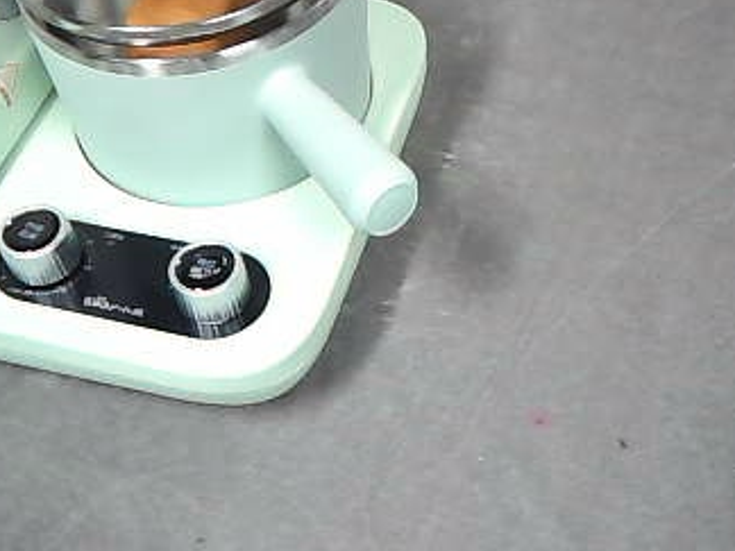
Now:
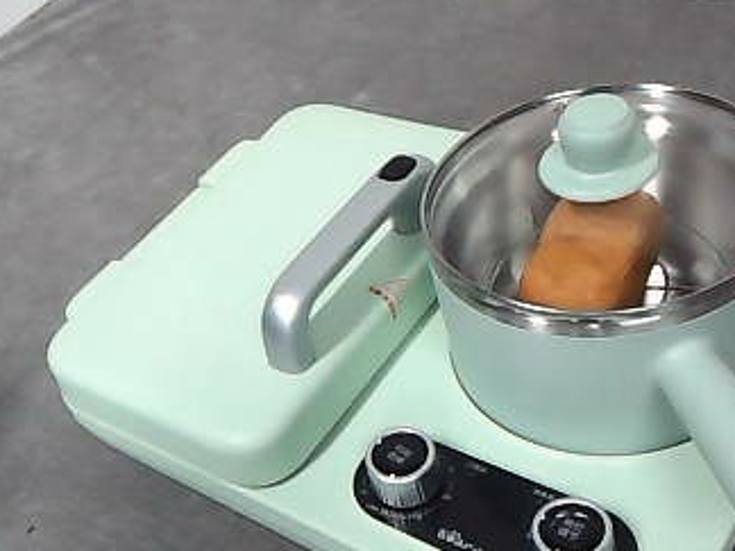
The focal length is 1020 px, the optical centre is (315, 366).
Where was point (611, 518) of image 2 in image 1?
[241, 254]
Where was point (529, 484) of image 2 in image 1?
[167, 242]
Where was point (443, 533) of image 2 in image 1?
[89, 301]
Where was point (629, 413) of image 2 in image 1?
[246, 154]
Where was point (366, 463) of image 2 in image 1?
[0, 249]
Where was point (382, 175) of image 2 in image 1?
out of view
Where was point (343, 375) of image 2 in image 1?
out of view
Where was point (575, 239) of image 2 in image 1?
out of view
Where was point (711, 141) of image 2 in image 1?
out of view
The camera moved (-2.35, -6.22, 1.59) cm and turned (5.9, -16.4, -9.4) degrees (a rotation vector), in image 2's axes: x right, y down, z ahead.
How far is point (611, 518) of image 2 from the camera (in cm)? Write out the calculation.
Same point in image 1: (241, 254)
Lens distortion: small
Corrected for the turn = (241, 254) rotated by (-5.9, 16.4, 9.4) degrees = (546, 372)
Shift in y = 372 - 518 = -146 px
Pixels from centre = 372 - 366 = 6 px
Depth = (focal length × move down - pixels from centre × move ahead) / shift = (1020 × (-6.22) - 6 × 1.59) / (-146) = (-6344.4 - 9.54) / (-146) = -6353.94 / (-146) = 43.5 cm
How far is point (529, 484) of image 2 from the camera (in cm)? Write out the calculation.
Same point in image 1: (167, 242)
Lens distortion: small
Corrected for the turn = (167, 242) rotated by (-5.9, 16.4, 9.4) degrees = (473, 349)
Shift in y = 349 - 484 = -135 px
Pixels from centre = 349 - 366 = -17 px
Depth = (focal length × move down - pixels from centre × move ahead) / shift = (1020 × (-6.22) - (-17) × 1.59) / (-135) = (-6344.4 - (-27.03)) / (-135) = -6317.37 / (-135) = 46.8 cm
